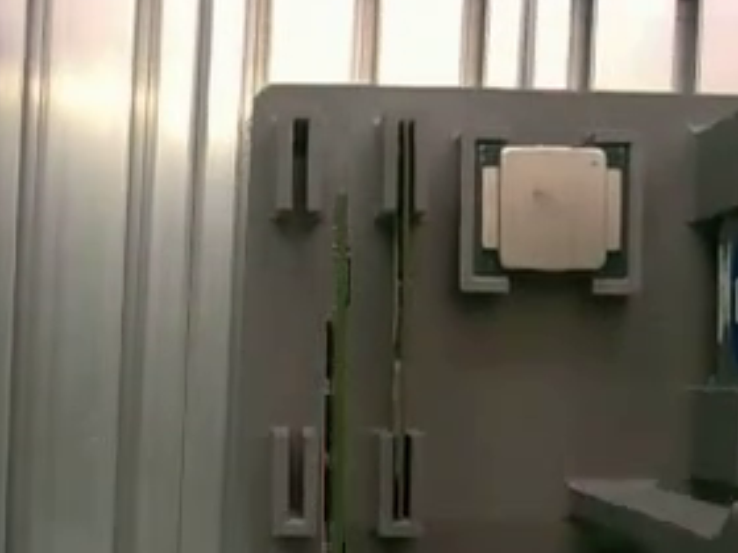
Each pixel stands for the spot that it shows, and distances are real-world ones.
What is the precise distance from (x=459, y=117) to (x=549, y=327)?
0.271ft

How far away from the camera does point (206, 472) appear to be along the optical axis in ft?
1.22

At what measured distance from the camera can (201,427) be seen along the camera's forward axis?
1.224 feet

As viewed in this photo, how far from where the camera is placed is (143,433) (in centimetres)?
37.1

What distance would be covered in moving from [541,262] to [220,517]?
0.480ft

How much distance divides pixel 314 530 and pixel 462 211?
0.401 feet

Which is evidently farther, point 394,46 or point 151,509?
point 394,46

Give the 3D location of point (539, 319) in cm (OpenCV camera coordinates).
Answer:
(6.1, 1.7, 38.2)

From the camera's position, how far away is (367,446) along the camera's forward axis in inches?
14.48

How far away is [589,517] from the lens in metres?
0.36

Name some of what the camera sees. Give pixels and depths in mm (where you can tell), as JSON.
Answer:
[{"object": "ram", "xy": [346, 422]}, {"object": "square silver CPU", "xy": [554, 204], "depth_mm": 373}]

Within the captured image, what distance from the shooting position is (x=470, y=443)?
0.38m

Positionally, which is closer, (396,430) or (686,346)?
(396,430)

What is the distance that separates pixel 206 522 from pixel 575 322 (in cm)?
15.3

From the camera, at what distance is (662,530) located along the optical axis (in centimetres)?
29.4

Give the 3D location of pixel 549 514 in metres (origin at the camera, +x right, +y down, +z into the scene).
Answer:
(0.066, 0.087, 0.376)

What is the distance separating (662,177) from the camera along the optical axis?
39.4 centimetres
